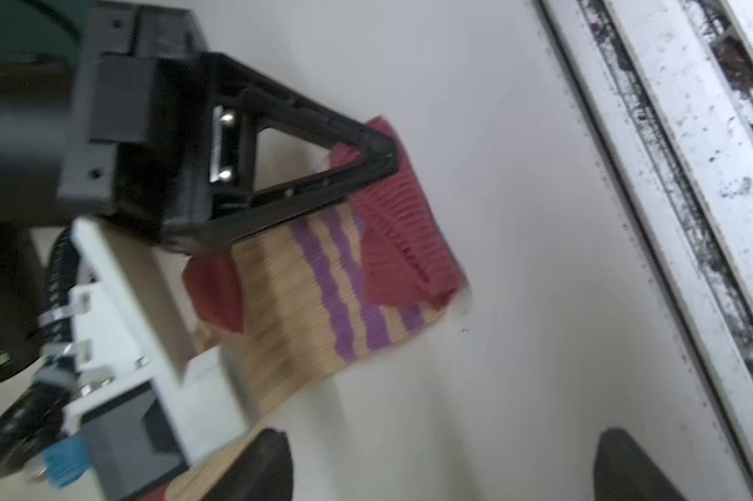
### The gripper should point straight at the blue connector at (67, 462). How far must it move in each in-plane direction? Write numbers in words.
Left by twelve centimetres, down by six centimetres.

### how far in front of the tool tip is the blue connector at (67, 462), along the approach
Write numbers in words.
Four centimetres.

